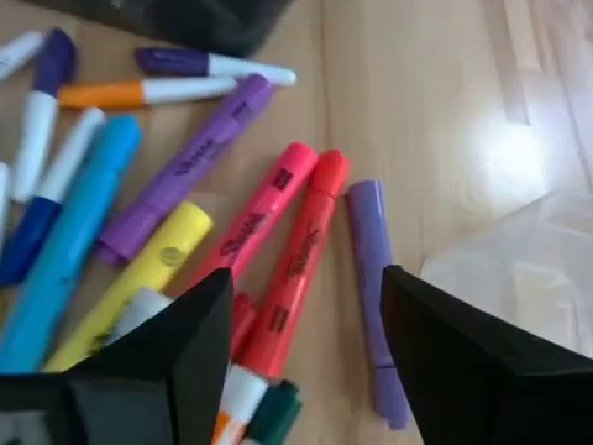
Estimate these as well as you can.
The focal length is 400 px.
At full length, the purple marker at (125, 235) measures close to 12.0cm.
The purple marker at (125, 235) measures 1.5cm across.
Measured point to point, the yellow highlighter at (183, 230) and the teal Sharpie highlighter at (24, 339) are 7.2cm apart.
